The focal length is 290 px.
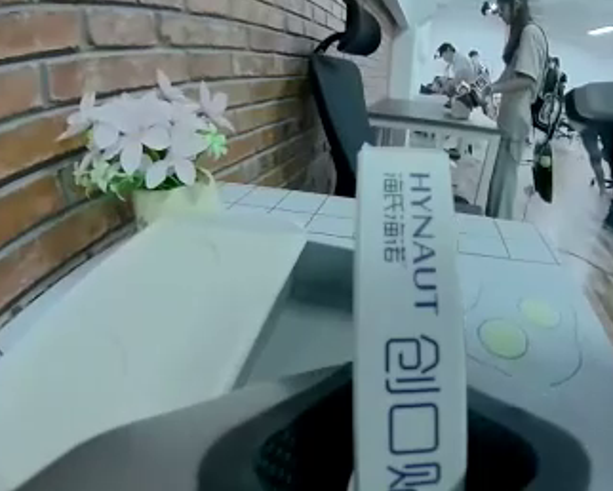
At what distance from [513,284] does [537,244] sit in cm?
12.1

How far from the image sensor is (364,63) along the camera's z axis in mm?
1487

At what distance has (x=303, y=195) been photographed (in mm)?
493

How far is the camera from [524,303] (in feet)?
0.786

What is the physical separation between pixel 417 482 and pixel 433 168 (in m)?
0.091

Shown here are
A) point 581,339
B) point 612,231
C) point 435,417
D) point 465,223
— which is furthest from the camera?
point 612,231

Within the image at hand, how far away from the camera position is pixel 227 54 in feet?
1.702

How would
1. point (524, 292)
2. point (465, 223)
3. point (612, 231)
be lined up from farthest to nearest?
point (612, 231) > point (465, 223) > point (524, 292)

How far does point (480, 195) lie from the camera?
1.520 metres

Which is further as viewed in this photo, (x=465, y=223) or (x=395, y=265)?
(x=465, y=223)

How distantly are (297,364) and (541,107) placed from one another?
5.929 ft

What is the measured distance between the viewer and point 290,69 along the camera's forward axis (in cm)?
75.1

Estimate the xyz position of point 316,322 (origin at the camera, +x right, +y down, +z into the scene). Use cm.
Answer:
(0.8, 6.6, 24.7)

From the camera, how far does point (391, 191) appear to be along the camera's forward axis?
0.081 metres

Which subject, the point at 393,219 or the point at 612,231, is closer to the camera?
the point at 393,219

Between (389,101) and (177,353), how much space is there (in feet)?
7.437

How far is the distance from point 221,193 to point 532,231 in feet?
1.721

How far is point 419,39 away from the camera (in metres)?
2.211

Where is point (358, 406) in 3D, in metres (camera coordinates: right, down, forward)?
(0.012, 0.043, 0.071)

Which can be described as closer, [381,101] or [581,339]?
[581,339]

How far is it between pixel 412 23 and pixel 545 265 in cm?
275.1

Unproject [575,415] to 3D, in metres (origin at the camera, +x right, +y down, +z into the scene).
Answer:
(0.189, 0.135, 0.138)

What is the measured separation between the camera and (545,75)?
1.019 m
